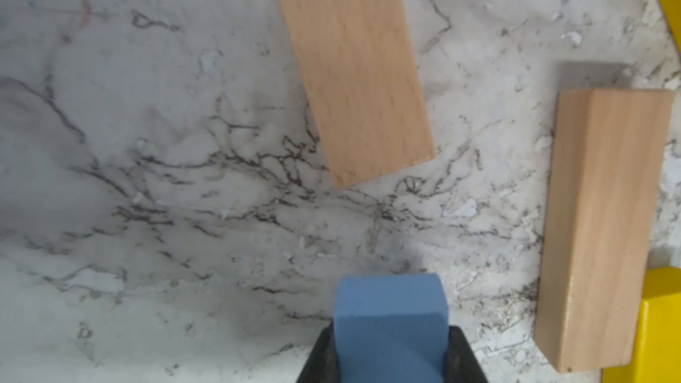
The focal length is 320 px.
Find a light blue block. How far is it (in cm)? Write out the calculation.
Pixel: (389, 311)
Opposite edges: (338, 355), (444, 355)
Size in pixels = 444 - 338 = 106 px
Real size ≈ 2.7 cm
Distance from the camera = focal length · real size / size in pixels = 320 · 2.7 / 106 = 8.2 cm
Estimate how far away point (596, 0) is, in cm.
10.4
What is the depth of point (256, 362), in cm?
10.6
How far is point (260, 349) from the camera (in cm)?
10.6
